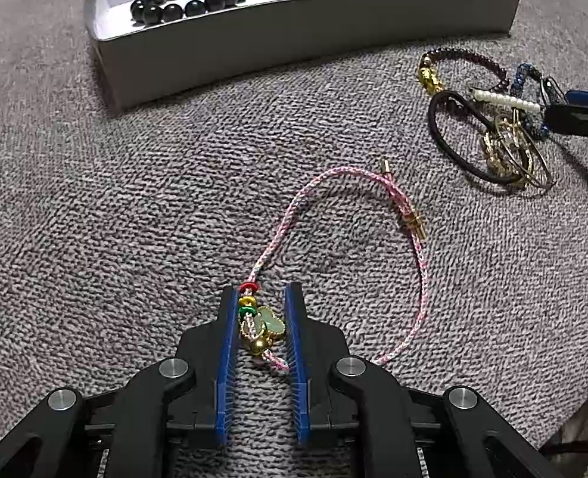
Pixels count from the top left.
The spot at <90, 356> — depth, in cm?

about 10.2 cm

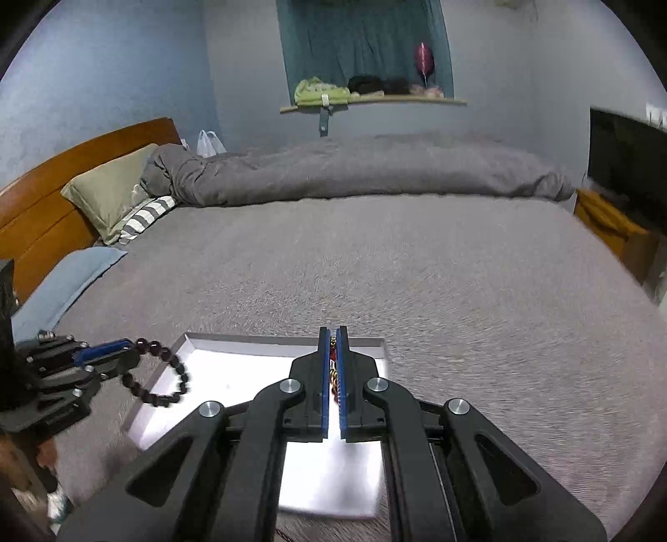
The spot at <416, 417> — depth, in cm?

about 6.4 cm

